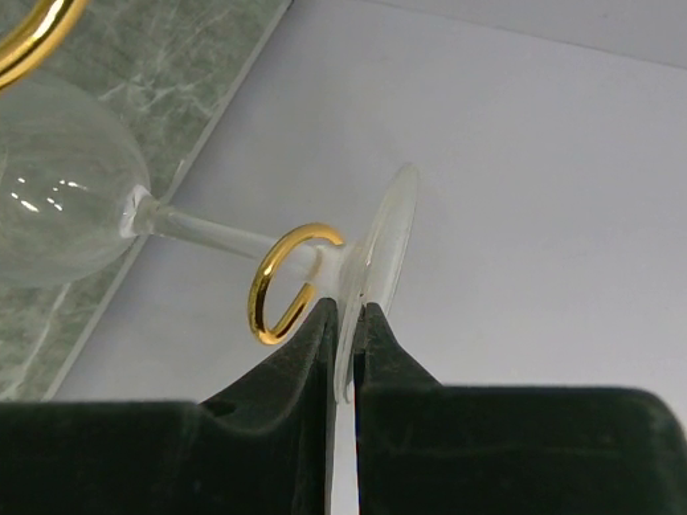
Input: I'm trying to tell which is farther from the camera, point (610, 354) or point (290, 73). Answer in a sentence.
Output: Seen from the camera, of point (610, 354) and point (290, 73) the further one is point (290, 73).
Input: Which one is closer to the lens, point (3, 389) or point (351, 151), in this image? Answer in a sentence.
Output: Depth-wise, of point (3, 389) and point (351, 151), the nearer is point (3, 389).
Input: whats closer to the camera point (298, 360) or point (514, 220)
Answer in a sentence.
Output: The nearer to the camera, of point (298, 360) and point (514, 220), is point (298, 360).
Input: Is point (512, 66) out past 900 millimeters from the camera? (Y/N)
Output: N.
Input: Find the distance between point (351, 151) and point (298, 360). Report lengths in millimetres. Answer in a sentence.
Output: Measured point to point, point (351, 151) and point (298, 360) are 392 millimeters apart.
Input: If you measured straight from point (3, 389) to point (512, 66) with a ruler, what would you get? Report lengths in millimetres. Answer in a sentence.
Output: In the real scene, point (3, 389) and point (512, 66) are separated by 489 millimeters, point to point.
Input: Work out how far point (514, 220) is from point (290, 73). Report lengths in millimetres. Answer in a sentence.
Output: Taking depth into account, point (514, 220) and point (290, 73) are 270 millimeters apart.
